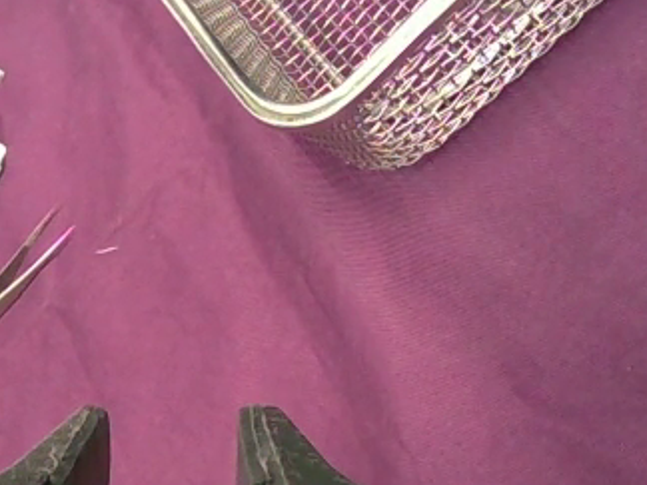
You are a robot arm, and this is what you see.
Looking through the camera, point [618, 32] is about 26 cm away.
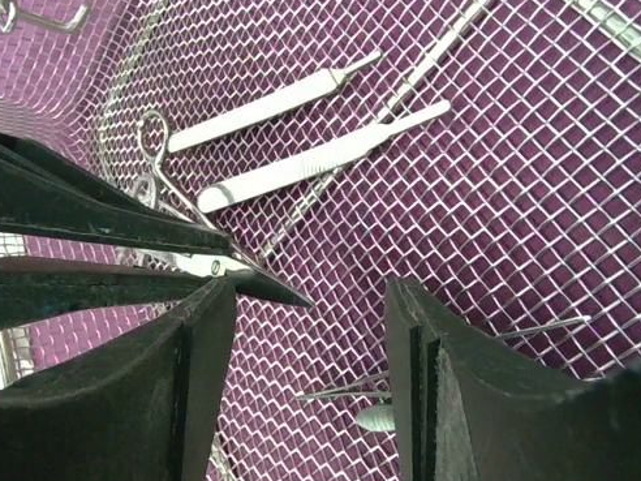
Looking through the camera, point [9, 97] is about 28 cm away.
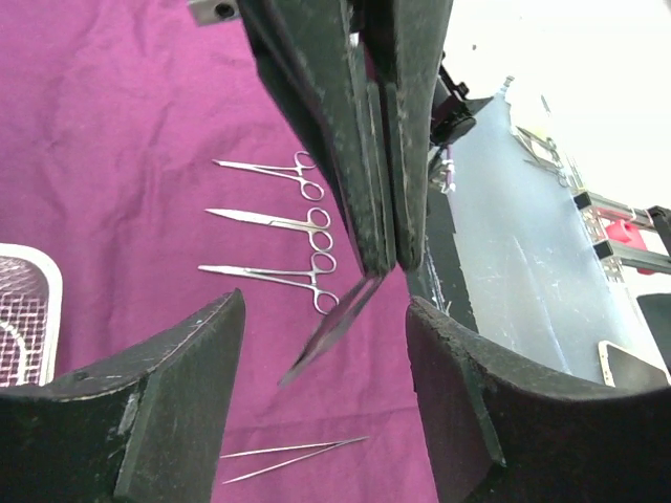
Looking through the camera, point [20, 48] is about 36 cm away.
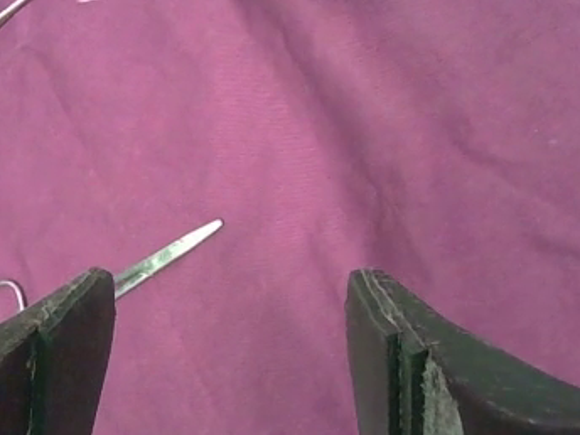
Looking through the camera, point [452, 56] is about 26 cm away.
